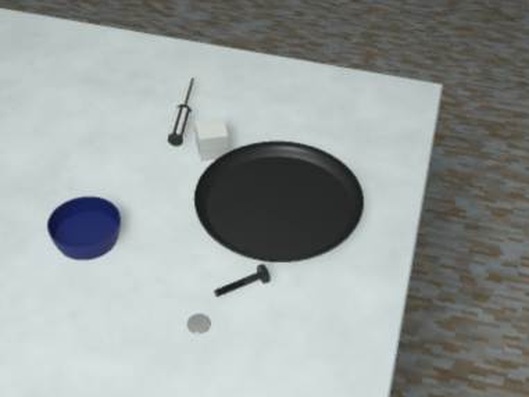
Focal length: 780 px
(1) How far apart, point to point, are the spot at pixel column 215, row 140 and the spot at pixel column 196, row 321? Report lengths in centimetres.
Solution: 23.0
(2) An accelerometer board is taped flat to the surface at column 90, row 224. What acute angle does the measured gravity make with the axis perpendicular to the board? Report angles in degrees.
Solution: 0
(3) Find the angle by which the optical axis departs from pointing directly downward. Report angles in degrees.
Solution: 46
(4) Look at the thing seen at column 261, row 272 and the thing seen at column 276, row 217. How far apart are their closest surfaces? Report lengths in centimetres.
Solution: 0.5
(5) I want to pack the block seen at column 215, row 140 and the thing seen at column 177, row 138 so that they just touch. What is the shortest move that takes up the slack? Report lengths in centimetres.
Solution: 1.2
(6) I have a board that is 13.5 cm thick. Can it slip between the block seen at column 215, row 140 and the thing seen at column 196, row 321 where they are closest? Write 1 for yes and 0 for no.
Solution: 1
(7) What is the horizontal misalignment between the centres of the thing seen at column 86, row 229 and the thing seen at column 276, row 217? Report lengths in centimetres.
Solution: 20.1
